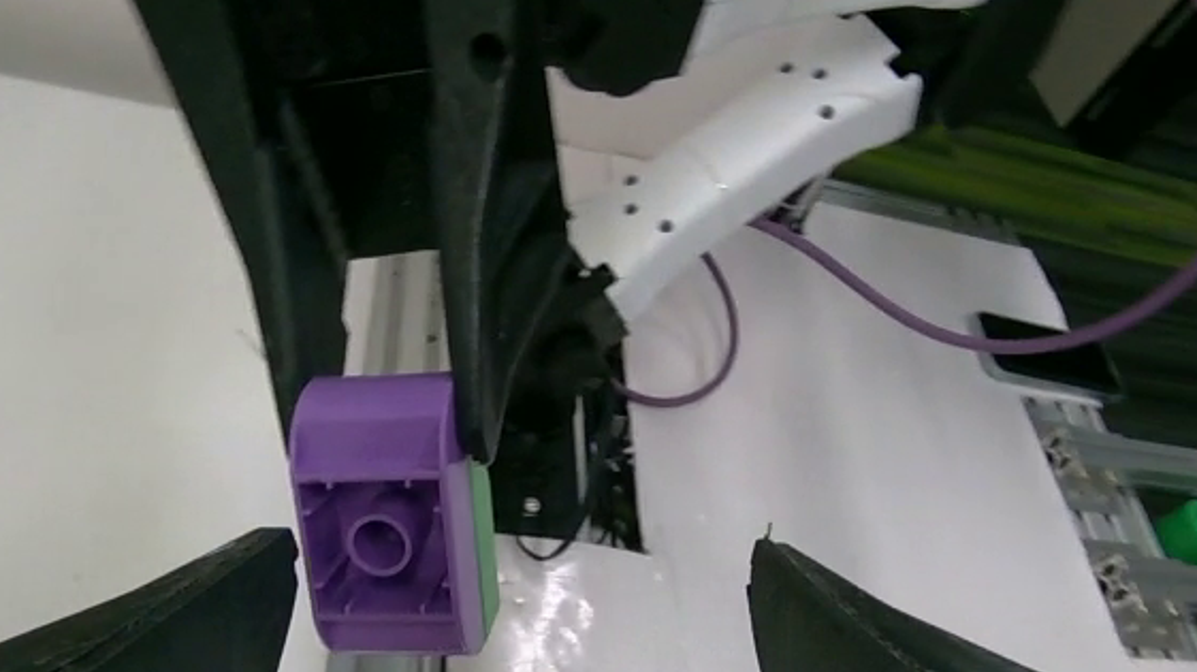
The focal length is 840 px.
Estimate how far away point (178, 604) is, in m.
0.106
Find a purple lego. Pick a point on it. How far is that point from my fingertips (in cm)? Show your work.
Where the fingertips would meet: at (516, 555), depth ≈ 14.9 cm
Purple lego: at (376, 459), depth ≈ 16.3 cm
Ahead = object depth − fingertip depth = 16.3 − 14.9 = 1.4 cm
Right of the fingertips ≈ -2.8 cm
Down from the fingertips ≈ -1.7 cm
Total distance = √(ahead² + right² + down²) = √(1.4² + (-2.8)² + (-1.7)²) = 3.6 cm
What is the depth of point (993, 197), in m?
2.680
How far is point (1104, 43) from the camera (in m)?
2.906
